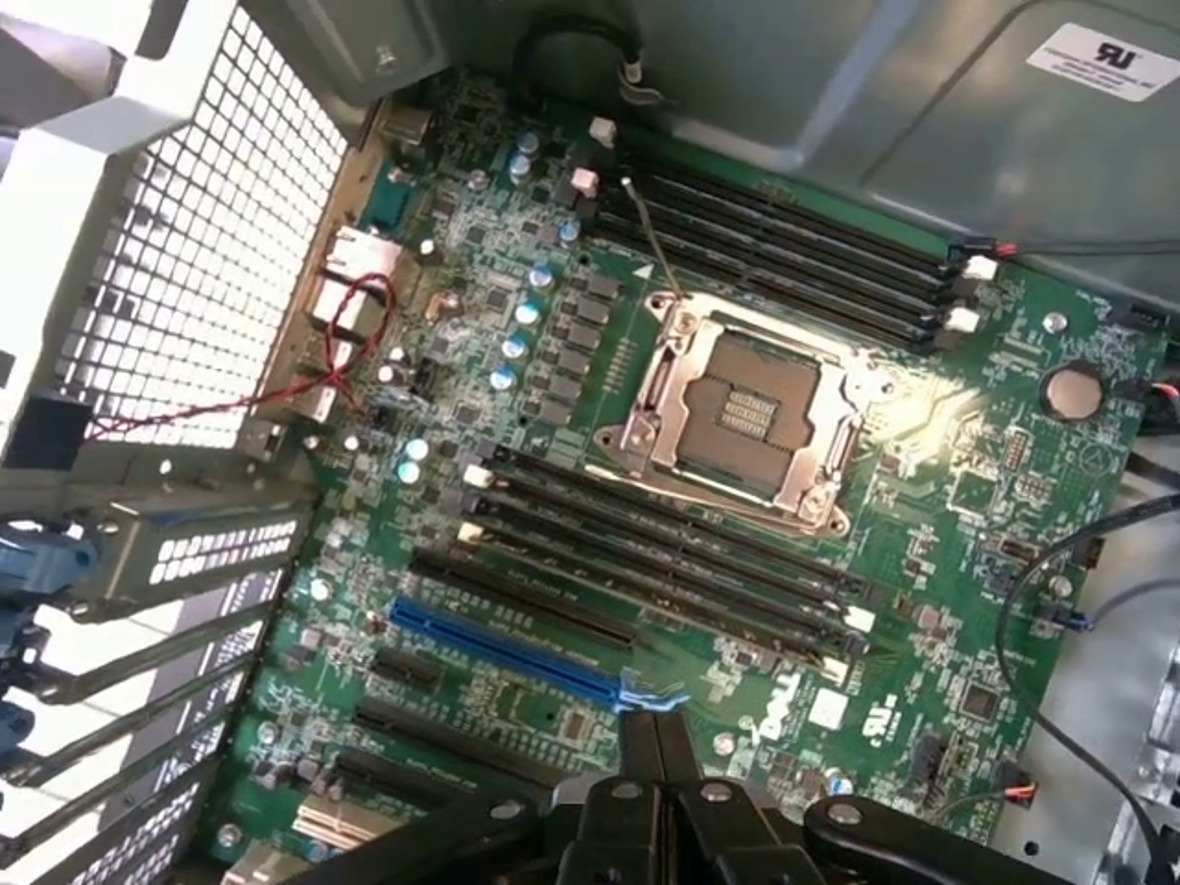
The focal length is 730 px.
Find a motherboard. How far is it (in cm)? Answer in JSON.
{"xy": [554, 369], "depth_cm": 28.1}
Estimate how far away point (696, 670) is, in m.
0.278
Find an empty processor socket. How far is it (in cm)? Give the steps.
Position in the image: (747, 397)
Opposite edges: (642, 382), (855, 441)
Size in the image = √((855 - 642)² + (441 - 382)²) = 221 px
Real size ≈ 8.4 cm
Depth = focal length · real size / size in the image = 730 · 8.4 / 221 = 27.7 cm
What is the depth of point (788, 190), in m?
0.280
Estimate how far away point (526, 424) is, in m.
0.281
